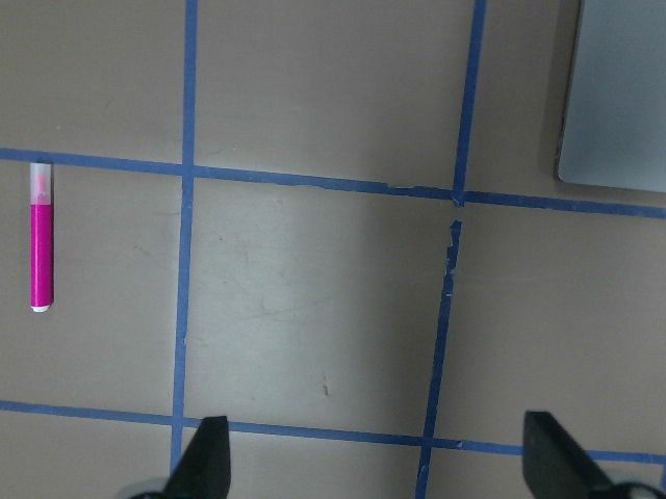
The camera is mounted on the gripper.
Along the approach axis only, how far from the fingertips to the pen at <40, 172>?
27 cm
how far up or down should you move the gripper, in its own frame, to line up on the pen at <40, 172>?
up by 10 cm
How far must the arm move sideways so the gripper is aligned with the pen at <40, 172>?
left by 27 cm
